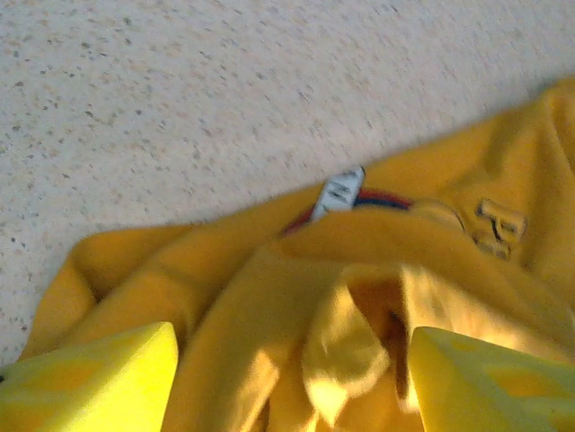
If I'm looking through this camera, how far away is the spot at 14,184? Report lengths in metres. Approx. 0.179 metres
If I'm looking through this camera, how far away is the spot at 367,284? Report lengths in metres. Approx. 0.128 metres
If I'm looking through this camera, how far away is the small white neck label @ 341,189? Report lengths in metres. Approx. 0.204 metres
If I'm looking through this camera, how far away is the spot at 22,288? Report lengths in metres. Approx. 0.177 metres
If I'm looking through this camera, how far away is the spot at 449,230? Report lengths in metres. Approx. 0.172 metres
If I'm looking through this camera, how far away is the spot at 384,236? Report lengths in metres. Approx. 0.172 metres
